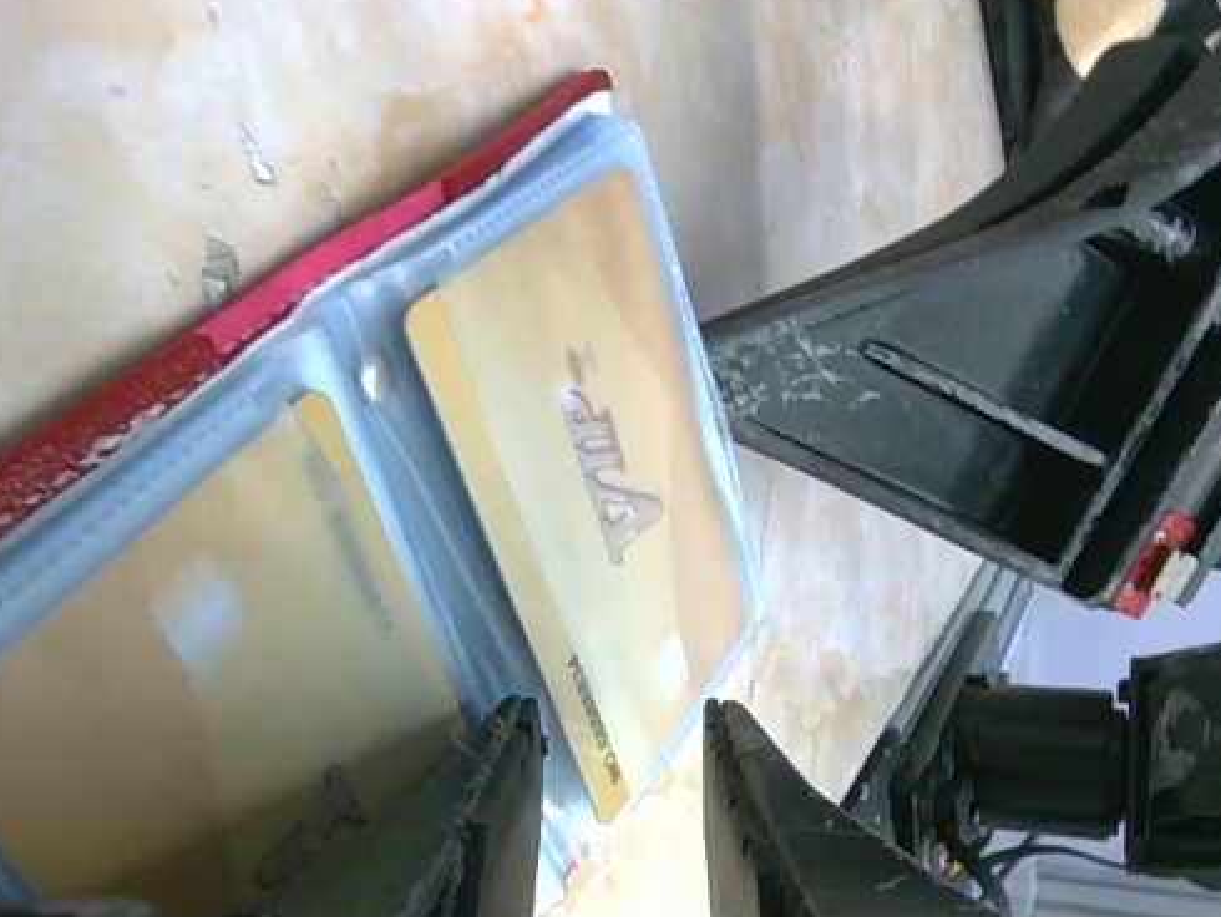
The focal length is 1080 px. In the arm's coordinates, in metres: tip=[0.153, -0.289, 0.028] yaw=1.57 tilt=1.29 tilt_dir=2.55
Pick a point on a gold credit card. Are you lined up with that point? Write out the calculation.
Gold credit card: at (591, 482)
Spot straight below the gripper: (493, 715)
Gap right in the picture ≈ 0.002 m
Gap up in the picture ≈ 0.034 m
Picture right, in the arm's axes = (cos(yaw), sin(yaw)) = (cos(1.57), sin(1.57)) = (0.001, 1.000)
Picture up, in the arm's axes = (-sin(yaw), cos(yaw)) = (-1.000, 0.001)
Move = gap right · picture right + gap up · picture up = 0.002 · (0.001, 1.000) + 0.034 · (-1.000, 0.001) = (-0.034, 0.002) m
Goal = tip + move = (0.153, -0.289) + (-0.034, 0.002) = (0.119, -0.287) m
Distance to move = √((-0.034)² + 0.002²) = 0.034 m
Lined up (within 0.02 m)? 0.034 ≥ 0.02, so no
